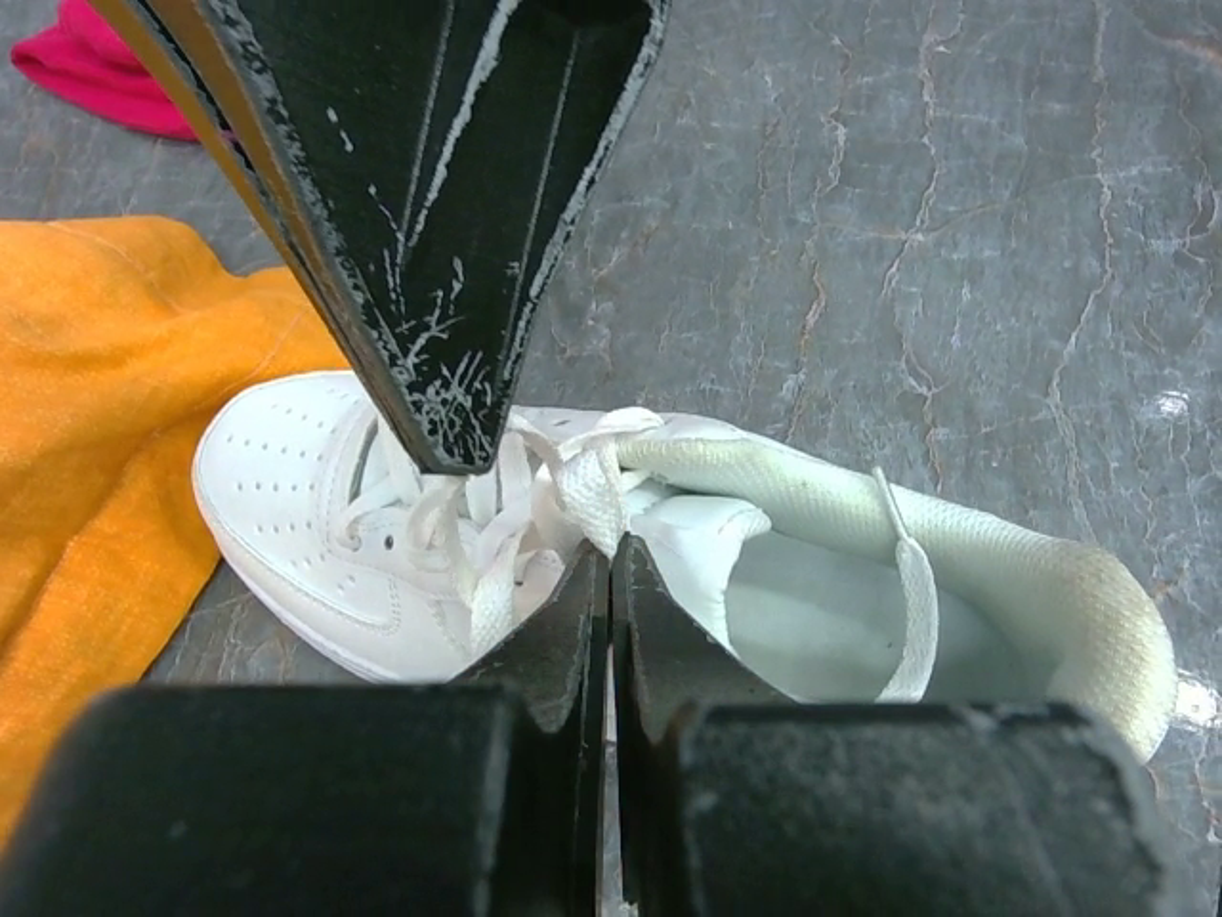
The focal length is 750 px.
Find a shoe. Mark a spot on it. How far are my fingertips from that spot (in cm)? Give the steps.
Where the fingertips would meet: at (613, 554), depth: about 14.9 cm
Shoe: at (854, 587), depth: about 22.2 cm
Ahead = object depth - fingertip depth = 22.2 - 14.9 = 7.3 cm
Right of the fingertips: about 7.0 cm
Down from the fingertips: about 1.9 cm
Total distance = sqrt(ahead^2 + right^2 + down^2) = sqrt(7.3^2 + 7.0^2 + 1.9^2) = 10.3 cm
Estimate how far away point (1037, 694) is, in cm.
16.6
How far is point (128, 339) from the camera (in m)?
0.253
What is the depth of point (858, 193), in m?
0.313
